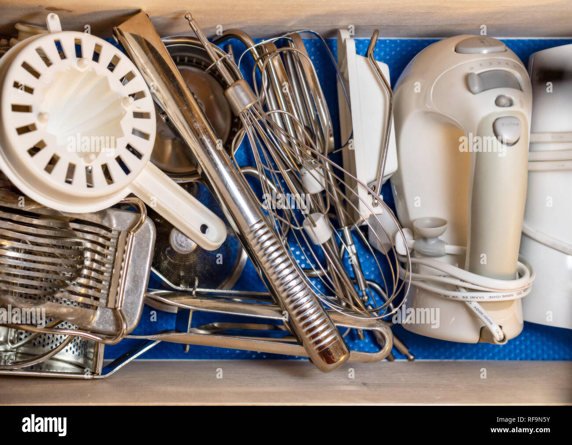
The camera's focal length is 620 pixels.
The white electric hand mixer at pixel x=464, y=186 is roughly 0.082m across.
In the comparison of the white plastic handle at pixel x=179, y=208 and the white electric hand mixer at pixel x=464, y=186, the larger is the white electric hand mixer.
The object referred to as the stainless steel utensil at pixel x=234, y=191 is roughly 0.238m long.
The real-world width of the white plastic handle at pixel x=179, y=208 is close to 0.020m.
